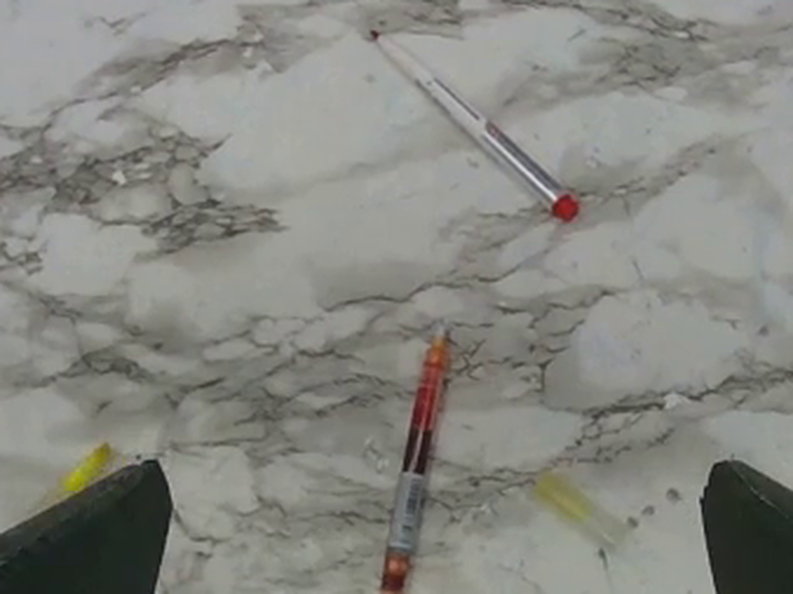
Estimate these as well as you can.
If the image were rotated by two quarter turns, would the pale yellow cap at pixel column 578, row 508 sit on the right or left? left
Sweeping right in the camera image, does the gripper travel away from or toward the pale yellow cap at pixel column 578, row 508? toward
